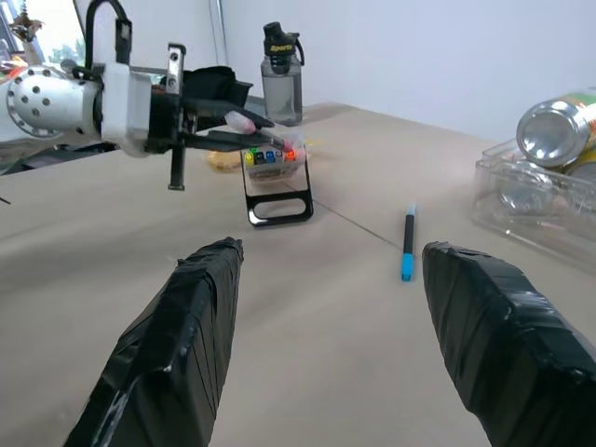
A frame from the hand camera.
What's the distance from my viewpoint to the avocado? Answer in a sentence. This image doesn't seem to have an avocado in it.
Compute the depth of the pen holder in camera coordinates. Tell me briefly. About 0.402 meters.
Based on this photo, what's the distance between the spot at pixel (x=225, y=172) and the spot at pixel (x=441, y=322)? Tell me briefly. 0.498 meters or so.
